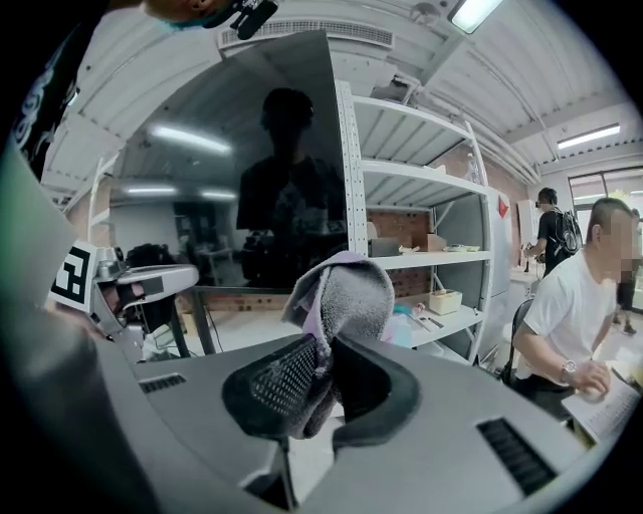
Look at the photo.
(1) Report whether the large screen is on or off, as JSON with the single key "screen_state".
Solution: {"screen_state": "off"}
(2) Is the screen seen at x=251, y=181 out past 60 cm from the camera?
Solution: No
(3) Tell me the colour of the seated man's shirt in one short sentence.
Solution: The seated man's shirt is white.
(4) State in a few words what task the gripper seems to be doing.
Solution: Wiping a screen with a cloth
